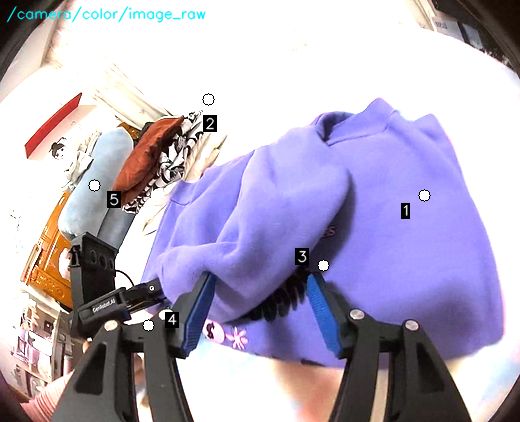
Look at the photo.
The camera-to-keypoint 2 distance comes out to 1.23 metres.
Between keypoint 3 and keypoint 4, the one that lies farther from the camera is keypoint 3.
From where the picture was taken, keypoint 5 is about 0.66 metres away.
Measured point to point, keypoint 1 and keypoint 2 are 1.51 metres apart.
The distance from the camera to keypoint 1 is 0.13 metres.
